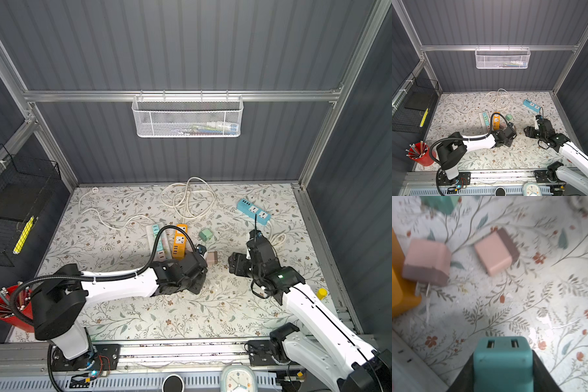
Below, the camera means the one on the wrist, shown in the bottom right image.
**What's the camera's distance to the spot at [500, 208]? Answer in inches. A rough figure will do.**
7 inches

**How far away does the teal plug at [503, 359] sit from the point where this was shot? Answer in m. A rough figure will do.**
0.07 metres

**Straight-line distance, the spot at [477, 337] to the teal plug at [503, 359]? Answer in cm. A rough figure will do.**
8 centimetres

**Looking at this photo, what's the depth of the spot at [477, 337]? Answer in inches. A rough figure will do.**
6 inches

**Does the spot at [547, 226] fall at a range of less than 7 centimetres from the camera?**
nope

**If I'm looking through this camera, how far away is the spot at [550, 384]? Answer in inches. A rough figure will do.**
2 inches

